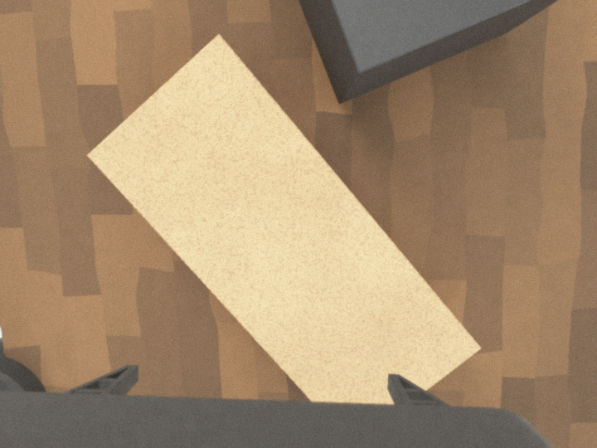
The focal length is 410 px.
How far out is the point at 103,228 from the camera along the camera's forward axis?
0.30 meters

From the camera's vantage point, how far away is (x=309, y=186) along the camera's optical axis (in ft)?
0.77

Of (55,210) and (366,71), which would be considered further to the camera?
(55,210)

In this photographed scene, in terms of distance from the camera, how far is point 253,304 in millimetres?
244

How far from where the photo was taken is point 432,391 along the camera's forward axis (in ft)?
1.05

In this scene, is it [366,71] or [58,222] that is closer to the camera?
[366,71]

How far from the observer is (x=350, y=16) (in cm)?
19.0

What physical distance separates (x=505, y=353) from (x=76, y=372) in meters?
0.33

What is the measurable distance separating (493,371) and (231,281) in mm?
221

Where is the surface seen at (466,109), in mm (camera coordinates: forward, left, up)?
(290, -120, 81)

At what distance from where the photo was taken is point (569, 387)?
0.32 m

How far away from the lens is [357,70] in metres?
0.19

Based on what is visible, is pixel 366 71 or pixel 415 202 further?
pixel 415 202

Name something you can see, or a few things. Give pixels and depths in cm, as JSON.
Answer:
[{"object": "box", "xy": [279, 236], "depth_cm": 23.8}]

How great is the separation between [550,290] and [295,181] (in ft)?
0.72

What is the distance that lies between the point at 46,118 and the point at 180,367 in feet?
0.68

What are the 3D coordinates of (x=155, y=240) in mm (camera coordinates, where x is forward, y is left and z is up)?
(302, 106, -12)

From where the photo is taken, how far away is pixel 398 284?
242mm
